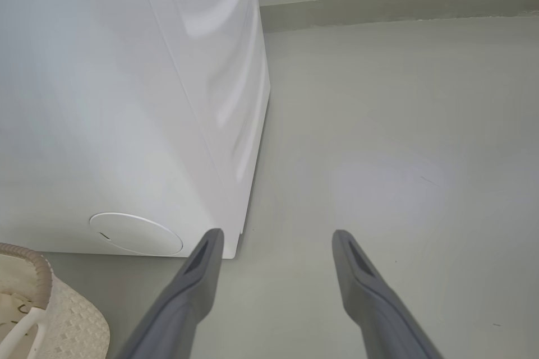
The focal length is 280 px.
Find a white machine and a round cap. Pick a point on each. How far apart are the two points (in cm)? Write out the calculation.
White machine: at (79, 130), depth ≈ 19.2 cm
Round cap: at (136, 234), depth ≈ 31.8 cm
Offset in the image plane ≈ 9.3 cm
Depth offset = 31.8 − 19.2 = 12.6 cm
Distance = √(offset in the image plane² + depth offset²) = √(9.3² + 12.6²) = 15.7 cm
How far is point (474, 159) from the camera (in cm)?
41.9
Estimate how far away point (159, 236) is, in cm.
31.9
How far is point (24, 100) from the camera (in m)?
0.174
